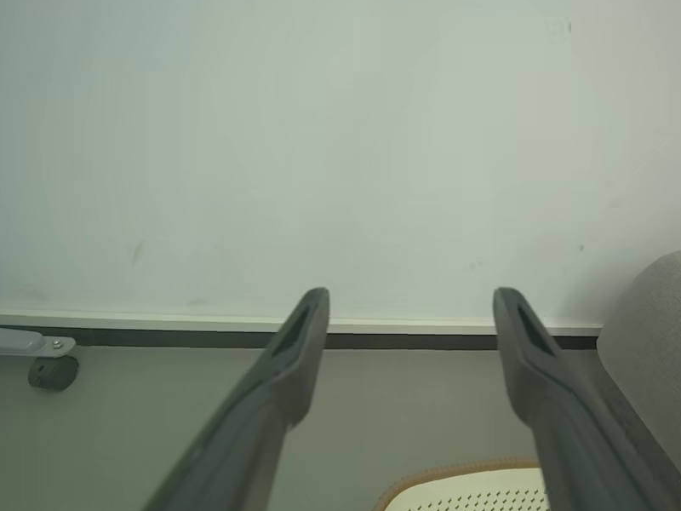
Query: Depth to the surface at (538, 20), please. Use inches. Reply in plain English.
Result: The surface at (538, 20) has a depth from the camera of 21 inches.
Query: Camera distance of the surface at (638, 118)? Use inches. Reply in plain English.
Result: Measured from the camera, the surface at (638, 118) is 23 inches away.
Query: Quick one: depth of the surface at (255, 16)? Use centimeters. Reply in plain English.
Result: From where the picture was taken, the surface at (255, 16) is about 54 centimeters away.
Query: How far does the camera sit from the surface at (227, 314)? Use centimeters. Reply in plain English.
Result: Looking through the camera, the surface at (227, 314) is about 75 centimeters away.
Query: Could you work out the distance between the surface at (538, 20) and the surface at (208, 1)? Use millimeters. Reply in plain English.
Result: The actual distance between the surface at (538, 20) and the surface at (208, 1) is close to 425 millimeters.
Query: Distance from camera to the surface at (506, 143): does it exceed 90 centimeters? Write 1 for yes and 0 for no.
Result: 0
